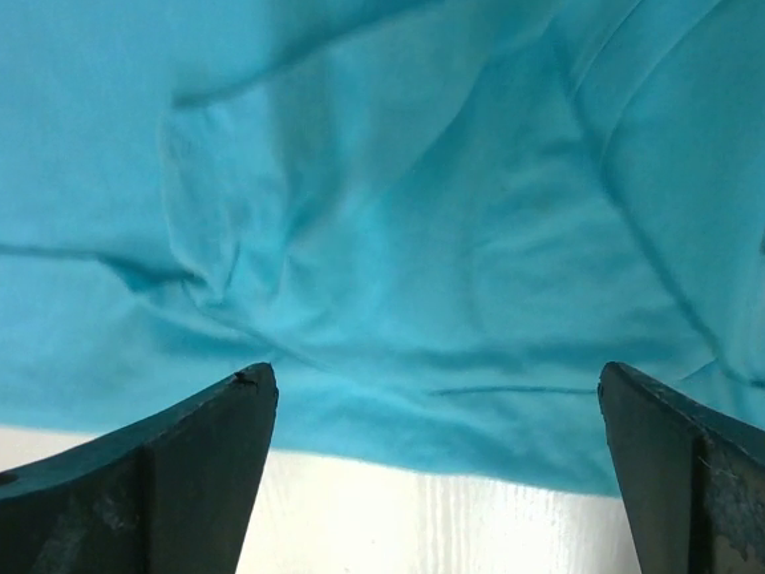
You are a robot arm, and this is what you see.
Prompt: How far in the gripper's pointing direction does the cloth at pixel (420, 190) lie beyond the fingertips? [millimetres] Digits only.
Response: 81

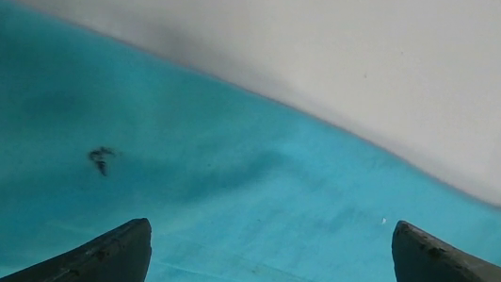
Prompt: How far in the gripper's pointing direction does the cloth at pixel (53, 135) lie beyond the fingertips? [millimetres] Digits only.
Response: 28

